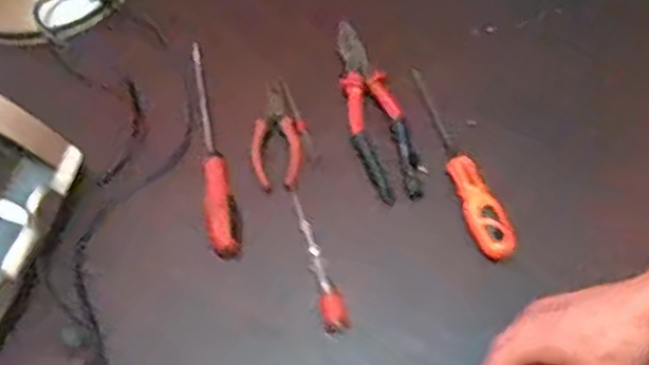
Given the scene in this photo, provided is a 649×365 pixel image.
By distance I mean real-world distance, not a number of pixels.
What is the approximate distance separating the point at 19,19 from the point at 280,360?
0.484 m

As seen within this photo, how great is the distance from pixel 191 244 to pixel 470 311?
0.271 m

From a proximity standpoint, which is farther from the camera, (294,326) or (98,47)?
(98,47)

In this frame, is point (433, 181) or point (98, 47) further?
point (98, 47)

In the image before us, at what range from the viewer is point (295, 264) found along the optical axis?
72.7cm

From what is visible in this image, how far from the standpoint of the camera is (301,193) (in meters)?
0.750

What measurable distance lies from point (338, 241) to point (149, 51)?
286mm

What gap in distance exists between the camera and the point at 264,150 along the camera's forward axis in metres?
0.766

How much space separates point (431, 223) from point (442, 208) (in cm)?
1.8

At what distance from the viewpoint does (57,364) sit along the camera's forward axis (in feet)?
2.219

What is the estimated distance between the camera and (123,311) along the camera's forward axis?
711 millimetres

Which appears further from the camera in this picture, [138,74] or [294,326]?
[138,74]

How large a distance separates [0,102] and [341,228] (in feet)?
1.097

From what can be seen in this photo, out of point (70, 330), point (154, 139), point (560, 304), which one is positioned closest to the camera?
point (560, 304)

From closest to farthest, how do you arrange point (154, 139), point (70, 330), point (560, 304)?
point (560, 304)
point (70, 330)
point (154, 139)

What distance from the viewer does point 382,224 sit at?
0.737 metres

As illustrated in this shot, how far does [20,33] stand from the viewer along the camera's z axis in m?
0.839

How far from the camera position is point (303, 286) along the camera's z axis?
72.0cm

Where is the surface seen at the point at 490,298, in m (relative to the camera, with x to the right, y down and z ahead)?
(0.153, 0.106, 0.702)

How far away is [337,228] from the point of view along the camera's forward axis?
735 mm

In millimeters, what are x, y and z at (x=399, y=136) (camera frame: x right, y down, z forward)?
(75, -47, 763)

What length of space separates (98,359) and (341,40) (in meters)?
0.402

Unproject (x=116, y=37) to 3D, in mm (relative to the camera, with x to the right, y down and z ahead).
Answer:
(-225, -157, 817)
